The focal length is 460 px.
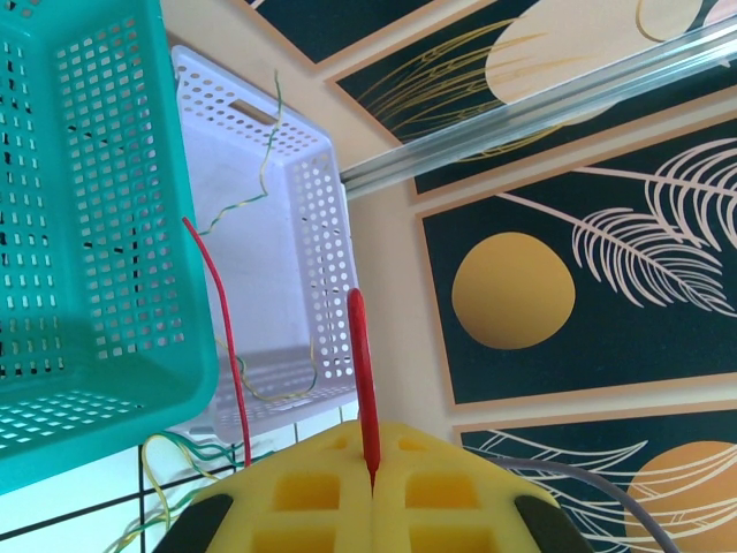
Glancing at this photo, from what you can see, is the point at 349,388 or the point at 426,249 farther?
the point at 426,249

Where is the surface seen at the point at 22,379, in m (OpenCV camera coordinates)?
(-0.230, 0.067, 0.301)

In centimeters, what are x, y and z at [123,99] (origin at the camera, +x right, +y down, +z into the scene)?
(-18.3, -13.5, 34.0)

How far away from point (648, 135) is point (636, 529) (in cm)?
51.6

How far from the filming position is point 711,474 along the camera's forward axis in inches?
21.17

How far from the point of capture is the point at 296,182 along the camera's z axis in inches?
24.31

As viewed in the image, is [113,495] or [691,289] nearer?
[113,495]

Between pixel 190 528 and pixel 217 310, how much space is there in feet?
1.416

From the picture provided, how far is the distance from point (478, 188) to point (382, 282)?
221mm

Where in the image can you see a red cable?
[359,357]

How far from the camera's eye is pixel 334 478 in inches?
2.78

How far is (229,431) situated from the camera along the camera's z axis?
345 mm

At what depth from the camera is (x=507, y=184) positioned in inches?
27.92

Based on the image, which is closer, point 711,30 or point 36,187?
point 36,187

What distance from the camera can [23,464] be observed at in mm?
207

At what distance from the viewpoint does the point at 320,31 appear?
1.626 ft

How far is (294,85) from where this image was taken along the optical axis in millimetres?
574

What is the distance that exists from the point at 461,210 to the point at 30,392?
61.0 centimetres
